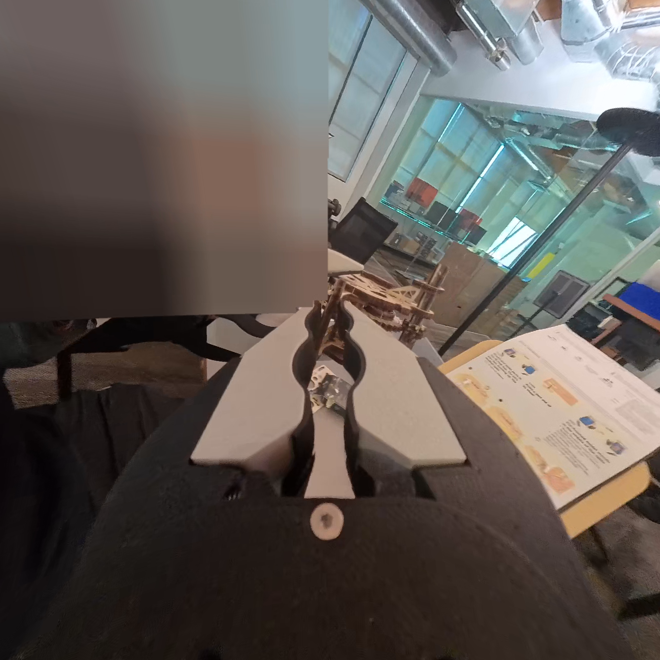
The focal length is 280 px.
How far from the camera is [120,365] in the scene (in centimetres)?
124.8

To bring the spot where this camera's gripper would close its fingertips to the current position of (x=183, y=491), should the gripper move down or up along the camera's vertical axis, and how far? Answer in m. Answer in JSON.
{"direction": "down", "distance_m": 0.048}

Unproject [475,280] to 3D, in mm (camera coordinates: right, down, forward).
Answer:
(1793, -612, 3410)

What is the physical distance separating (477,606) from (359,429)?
0.036 metres

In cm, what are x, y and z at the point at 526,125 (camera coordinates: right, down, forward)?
(300.2, -312.8, 423.2)

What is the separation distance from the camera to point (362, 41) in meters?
4.049

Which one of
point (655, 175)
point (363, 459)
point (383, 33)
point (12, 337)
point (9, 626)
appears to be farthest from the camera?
point (383, 33)

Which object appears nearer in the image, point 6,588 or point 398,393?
point 398,393

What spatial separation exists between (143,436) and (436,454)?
1.699 ft

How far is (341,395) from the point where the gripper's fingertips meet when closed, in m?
0.563

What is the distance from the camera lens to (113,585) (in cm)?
4.2

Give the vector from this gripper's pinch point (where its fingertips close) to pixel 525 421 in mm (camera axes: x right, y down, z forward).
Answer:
(376, 191, 382)

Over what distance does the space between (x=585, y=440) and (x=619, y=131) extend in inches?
73.95

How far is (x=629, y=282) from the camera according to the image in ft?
10.317

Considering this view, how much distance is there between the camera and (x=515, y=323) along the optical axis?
4.247m

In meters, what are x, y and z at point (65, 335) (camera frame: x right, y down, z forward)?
(-0.134, 0.003, 0.140)

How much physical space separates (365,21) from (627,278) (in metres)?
4.820

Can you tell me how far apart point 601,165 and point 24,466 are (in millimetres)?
4753

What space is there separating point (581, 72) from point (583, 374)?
12.290ft

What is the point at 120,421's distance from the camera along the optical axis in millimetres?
440

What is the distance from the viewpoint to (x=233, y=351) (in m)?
0.194

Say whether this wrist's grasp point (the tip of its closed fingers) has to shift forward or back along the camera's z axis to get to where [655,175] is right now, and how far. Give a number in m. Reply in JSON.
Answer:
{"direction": "forward", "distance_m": 2.867}

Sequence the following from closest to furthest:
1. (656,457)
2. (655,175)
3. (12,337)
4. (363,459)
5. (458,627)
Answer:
(458,627) < (363,459) < (12,337) < (656,457) < (655,175)

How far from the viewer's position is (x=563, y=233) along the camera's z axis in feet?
11.690

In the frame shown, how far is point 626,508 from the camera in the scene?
7.525ft

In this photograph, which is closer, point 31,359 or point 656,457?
point 31,359

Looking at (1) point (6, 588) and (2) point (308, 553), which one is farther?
(1) point (6, 588)
